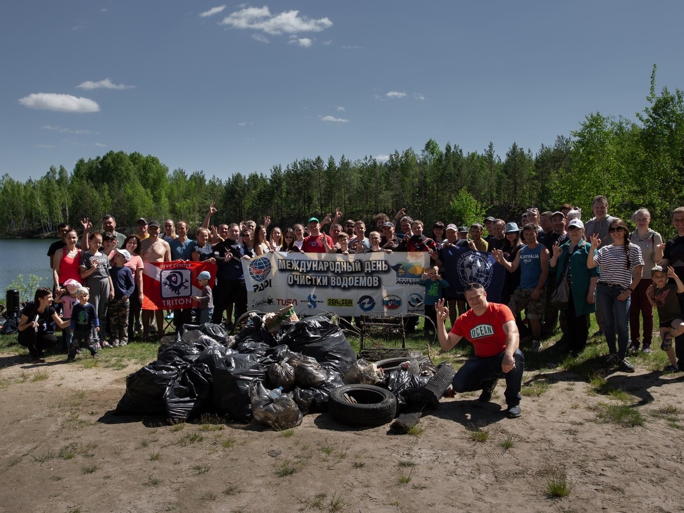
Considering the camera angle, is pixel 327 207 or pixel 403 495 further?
pixel 327 207

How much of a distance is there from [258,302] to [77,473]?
5.59 m

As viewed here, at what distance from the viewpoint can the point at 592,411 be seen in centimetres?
523

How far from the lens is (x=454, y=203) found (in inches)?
2096

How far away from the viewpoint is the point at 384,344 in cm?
817

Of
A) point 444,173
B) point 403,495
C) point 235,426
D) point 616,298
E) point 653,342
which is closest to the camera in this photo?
point 403,495

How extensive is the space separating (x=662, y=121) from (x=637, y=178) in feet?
7.43

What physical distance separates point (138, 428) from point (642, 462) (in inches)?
184

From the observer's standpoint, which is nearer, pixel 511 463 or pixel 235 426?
pixel 511 463

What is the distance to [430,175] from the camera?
64.0m

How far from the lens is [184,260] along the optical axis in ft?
32.5

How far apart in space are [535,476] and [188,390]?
3536 mm

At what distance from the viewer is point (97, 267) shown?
8.49 meters

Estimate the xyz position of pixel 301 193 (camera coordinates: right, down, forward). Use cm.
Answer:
(-584, -907, 7204)

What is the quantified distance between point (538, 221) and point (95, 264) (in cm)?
757

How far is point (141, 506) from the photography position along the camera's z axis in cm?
363

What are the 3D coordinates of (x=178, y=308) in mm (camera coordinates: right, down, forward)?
(-3126, 1000, 9684)

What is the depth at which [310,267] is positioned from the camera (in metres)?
9.59

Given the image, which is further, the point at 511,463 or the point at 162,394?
the point at 162,394

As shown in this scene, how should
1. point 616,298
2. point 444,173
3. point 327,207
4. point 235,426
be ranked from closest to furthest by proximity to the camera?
point 235,426 < point 616,298 < point 444,173 < point 327,207

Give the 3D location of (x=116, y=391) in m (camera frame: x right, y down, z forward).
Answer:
(-2.85, 1.70, 6.42)

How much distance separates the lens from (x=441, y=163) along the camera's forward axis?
6337 cm

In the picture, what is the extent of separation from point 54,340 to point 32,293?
10.4 m
